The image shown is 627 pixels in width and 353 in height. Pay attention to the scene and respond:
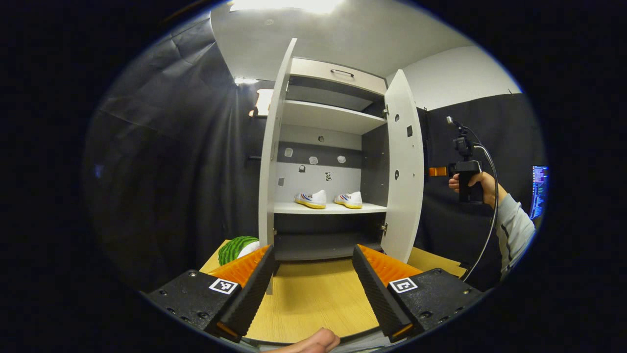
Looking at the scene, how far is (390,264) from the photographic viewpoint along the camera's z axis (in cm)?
9.0

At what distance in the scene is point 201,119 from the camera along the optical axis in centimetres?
63.4

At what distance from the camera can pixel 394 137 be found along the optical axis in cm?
55.5

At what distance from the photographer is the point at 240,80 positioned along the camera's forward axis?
958mm

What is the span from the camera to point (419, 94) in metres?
1.261

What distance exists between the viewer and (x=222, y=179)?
2.985 ft

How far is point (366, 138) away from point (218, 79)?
102.4 cm

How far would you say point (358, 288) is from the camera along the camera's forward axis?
0.399m

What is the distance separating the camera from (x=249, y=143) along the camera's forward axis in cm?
99.4

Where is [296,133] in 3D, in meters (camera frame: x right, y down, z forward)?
(-0.090, -0.272, 0.797)

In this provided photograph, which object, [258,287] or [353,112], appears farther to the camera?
[353,112]

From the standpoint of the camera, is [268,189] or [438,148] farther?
[438,148]

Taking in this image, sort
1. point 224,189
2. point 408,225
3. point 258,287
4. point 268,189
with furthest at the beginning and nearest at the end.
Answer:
point 224,189 → point 408,225 → point 268,189 → point 258,287

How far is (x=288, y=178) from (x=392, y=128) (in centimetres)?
56.0

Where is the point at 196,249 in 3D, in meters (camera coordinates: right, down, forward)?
(-0.646, 0.447, 0.601)

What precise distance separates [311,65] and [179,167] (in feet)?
2.573

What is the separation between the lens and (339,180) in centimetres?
85.1

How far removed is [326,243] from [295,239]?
13.7 centimetres

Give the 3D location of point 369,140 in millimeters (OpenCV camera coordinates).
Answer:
(305, -232, 786)

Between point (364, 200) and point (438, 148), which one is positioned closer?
point (364, 200)

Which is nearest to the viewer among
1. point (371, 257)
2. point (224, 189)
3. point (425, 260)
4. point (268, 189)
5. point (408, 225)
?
point (371, 257)

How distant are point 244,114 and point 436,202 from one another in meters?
1.743

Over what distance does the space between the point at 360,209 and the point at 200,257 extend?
2.959ft
